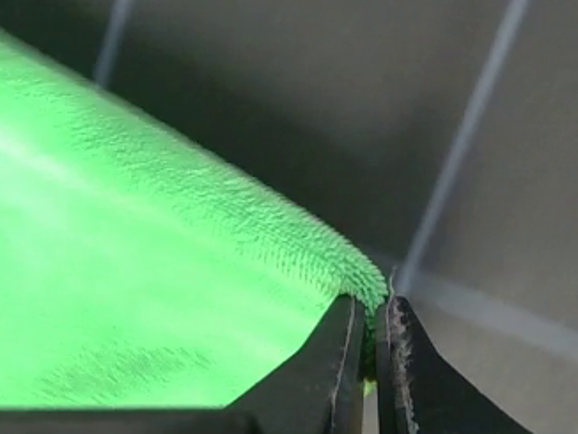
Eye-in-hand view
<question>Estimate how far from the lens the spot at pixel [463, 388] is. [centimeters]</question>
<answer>Somewhere near 9.3 cm.</answer>
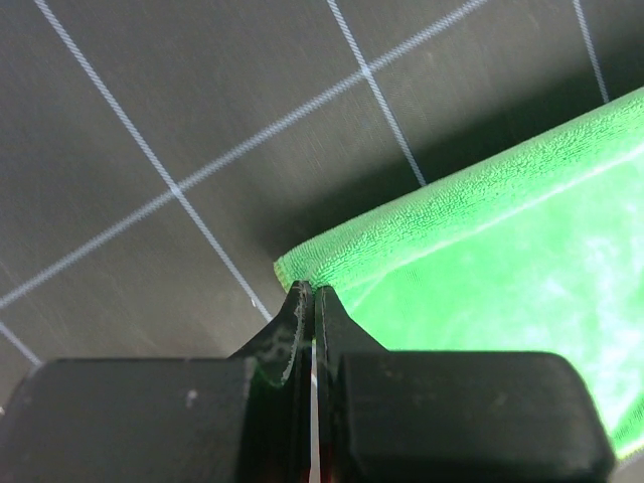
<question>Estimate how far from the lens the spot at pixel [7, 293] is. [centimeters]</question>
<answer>Somewhere near 18.1 cm.</answer>
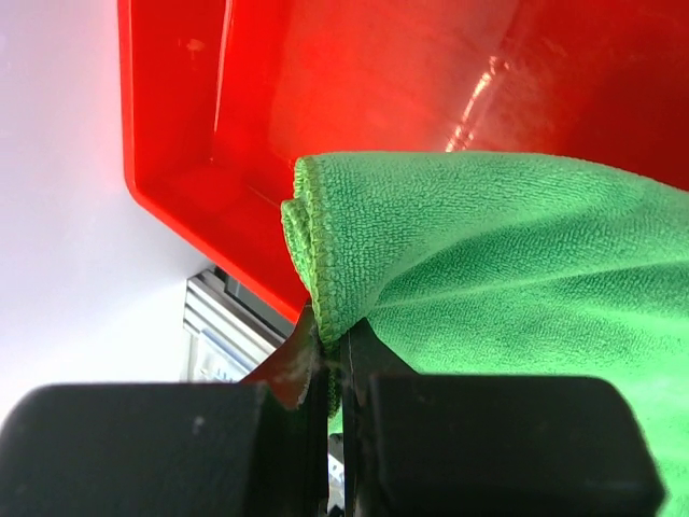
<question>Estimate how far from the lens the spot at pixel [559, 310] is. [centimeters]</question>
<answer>Somewhere near 15.0 cm.</answer>
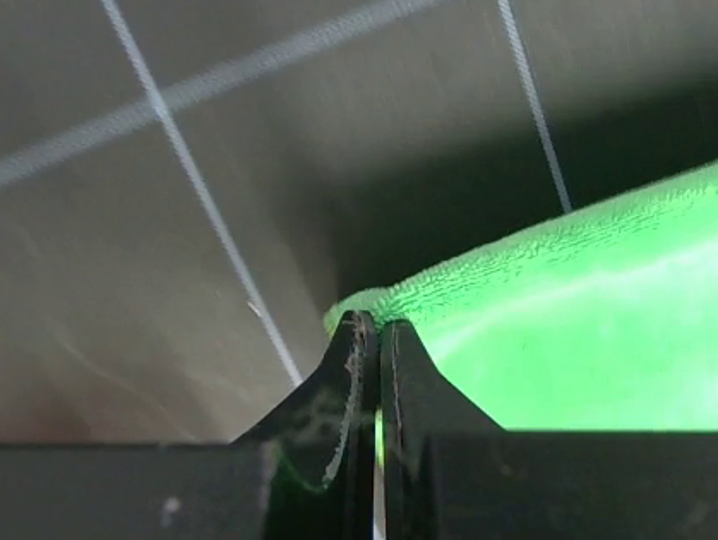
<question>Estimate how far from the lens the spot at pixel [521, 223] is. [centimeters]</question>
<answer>Somewhere near 22.0 cm.</answer>
